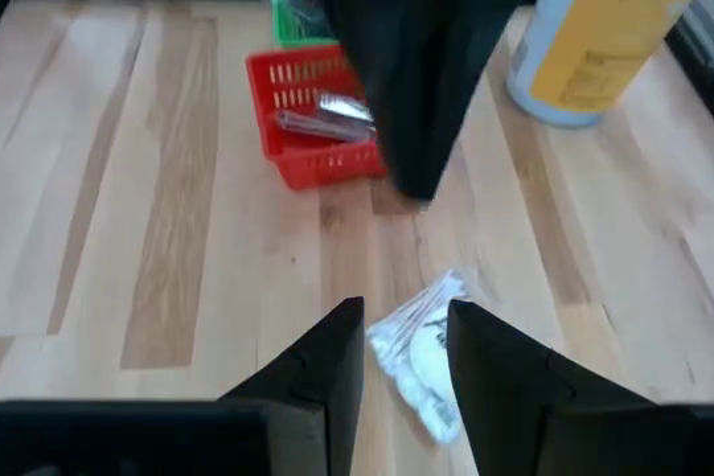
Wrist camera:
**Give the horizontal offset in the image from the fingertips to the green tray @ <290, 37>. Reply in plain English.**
The horizontal offset in the image from the tool tip to the green tray is 7.8 cm to the left.

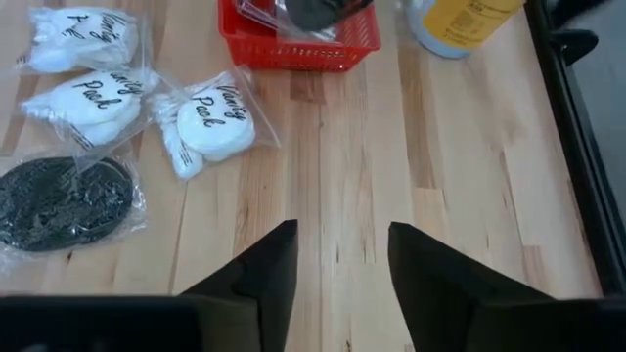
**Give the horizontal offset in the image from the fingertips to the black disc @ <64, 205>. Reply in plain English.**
The horizontal offset in the image from the tool tip to the black disc @ <64, 205> is 20.0 cm to the left.

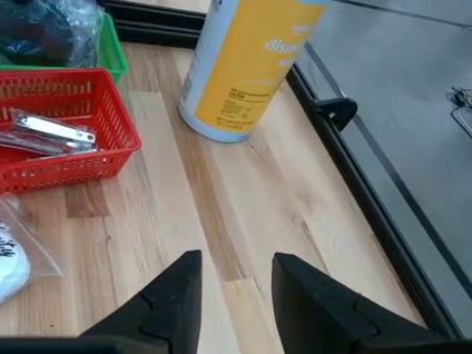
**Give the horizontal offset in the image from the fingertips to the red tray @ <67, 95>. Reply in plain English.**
The horizontal offset in the image from the tool tip to the red tray is 15.5 cm to the left.

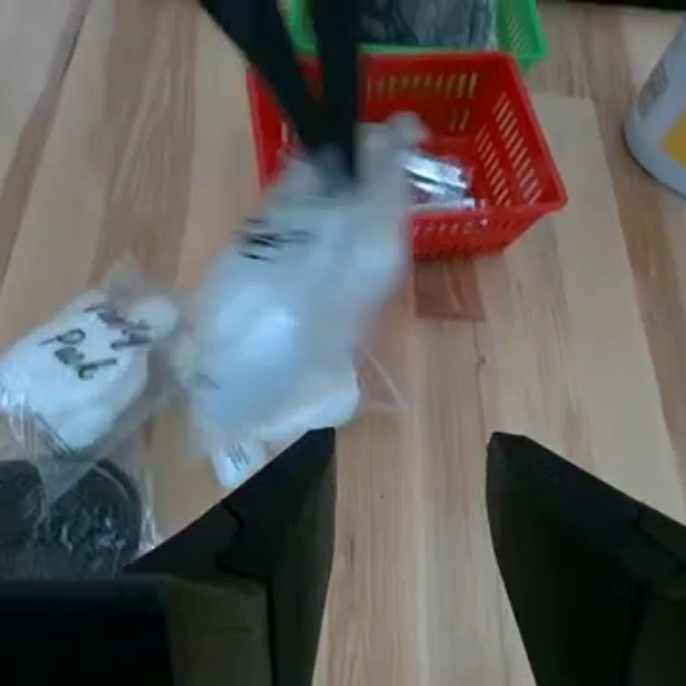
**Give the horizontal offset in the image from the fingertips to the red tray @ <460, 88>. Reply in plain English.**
The horizontal offset in the image from the tool tip to the red tray is 5.3 cm to the right.

